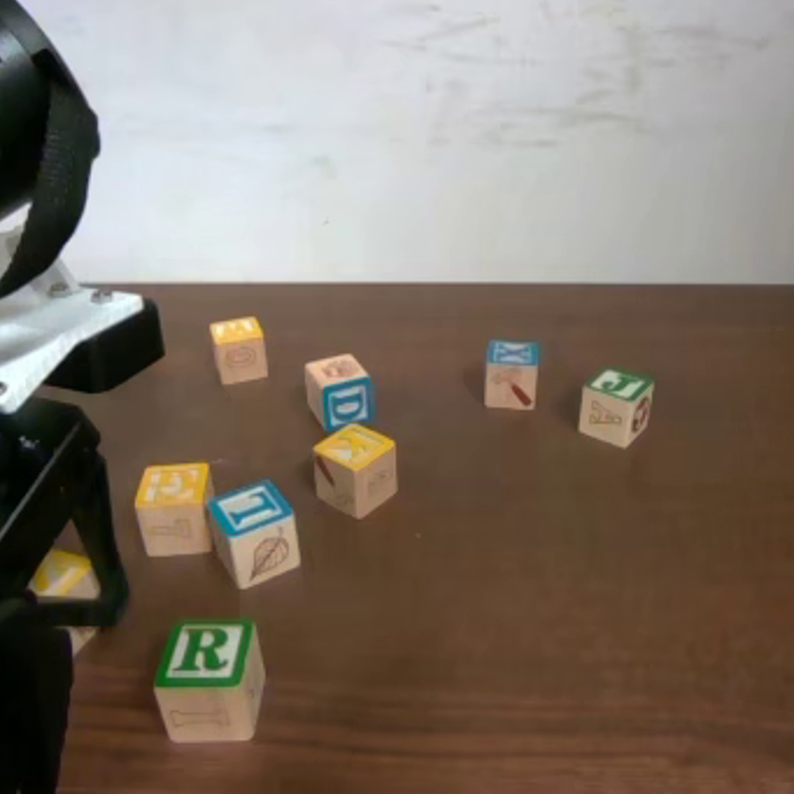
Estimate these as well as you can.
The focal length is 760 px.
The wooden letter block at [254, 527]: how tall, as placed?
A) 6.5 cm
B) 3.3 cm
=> B) 3.3 cm
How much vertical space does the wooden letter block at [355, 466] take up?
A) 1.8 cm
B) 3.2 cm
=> B) 3.2 cm
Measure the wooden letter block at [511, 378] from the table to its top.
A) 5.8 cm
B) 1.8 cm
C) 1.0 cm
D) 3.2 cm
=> D) 3.2 cm
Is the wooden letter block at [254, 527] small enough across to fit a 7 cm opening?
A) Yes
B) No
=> A) Yes
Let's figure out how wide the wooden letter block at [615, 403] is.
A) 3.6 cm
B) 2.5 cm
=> A) 3.6 cm
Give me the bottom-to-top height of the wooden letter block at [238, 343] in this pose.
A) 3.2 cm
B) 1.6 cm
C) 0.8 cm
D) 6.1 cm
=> A) 3.2 cm
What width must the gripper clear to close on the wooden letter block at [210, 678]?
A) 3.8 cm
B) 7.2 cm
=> A) 3.8 cm
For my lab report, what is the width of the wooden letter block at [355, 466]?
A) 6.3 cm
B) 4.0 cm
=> B) 4.0 cm
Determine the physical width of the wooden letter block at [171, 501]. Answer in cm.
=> 3.0 cm.
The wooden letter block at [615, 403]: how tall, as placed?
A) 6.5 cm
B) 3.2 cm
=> B) 3.2 cm
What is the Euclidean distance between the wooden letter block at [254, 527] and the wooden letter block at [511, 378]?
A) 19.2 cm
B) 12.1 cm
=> A) 19.2 cm
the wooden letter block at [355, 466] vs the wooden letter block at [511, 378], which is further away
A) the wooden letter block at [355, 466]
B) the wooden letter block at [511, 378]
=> B) the wooden letter block at [511, 378]
